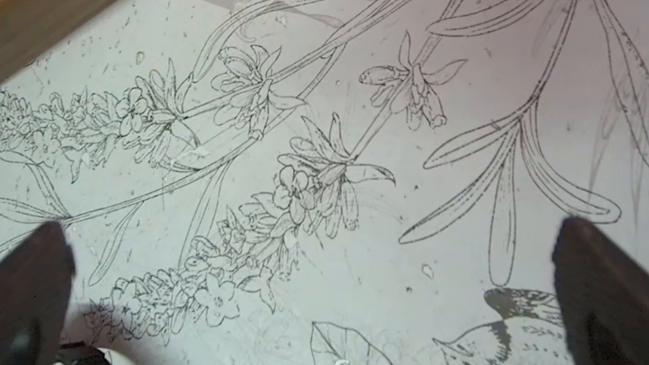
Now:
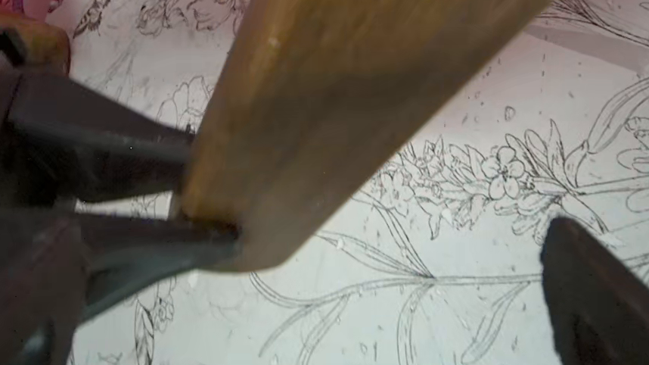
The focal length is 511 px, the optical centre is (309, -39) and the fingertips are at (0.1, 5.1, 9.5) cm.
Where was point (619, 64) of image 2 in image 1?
[219, 4]
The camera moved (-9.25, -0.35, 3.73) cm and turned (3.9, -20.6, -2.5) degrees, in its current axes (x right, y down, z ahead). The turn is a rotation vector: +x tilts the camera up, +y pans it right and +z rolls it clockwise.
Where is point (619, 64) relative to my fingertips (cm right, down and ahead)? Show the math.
Match in image 1: (219, 4)
Lens distortion: small
Without the rotation = (219, 4) rotated by (-3.9, 20.6, 2.5) degrees = (402, 40)
Shift in x = 402 - 619 = -217 px
Pixels from centre = 402 - 309 = 93 px
Depth = (focal length * move right - pixels from centre * move ahead) / shift = (511 * (-9.25) - 93 * 3.73) / (-217) = (-4726.75 - 346.89) / (-217) = -5073.64 / (-217) = 23.4 cm
Right of the camera ~ 14.2 cm
Down from the camera ~ 4.4 cm
From the fingertips = (right, down, depth) - fingertips = (14.2, 4.4, 23.4) - (0.1, 5.1, 9.5) = (14.1, -0.7, 13.9) cm
If I closed now, would that point be between the fingertips? no
